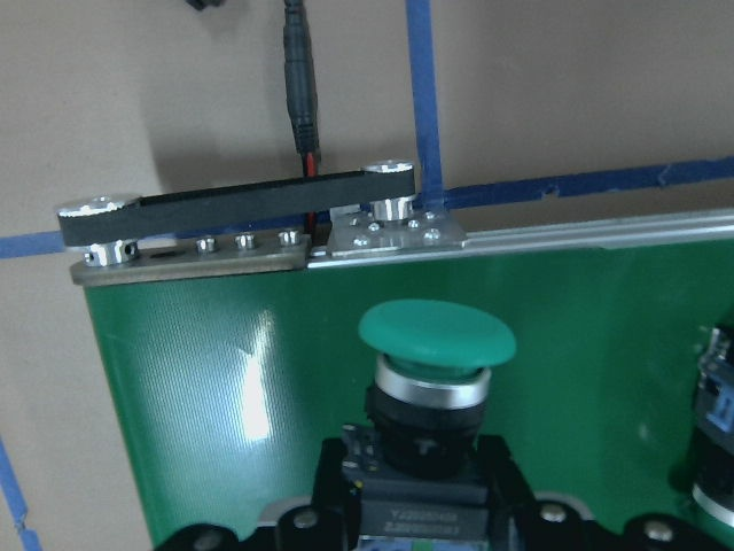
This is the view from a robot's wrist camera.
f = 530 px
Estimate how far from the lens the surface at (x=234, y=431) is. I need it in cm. 19.7 centimetres.
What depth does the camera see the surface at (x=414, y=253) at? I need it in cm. 17.9 centimetres.
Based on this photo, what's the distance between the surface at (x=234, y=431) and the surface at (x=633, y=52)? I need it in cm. 22.5 centimetres.
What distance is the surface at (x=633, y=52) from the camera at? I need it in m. 0.226 metres.
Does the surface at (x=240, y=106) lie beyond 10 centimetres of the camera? Yes.
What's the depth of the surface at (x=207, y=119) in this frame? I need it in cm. 23.1 centimetres.
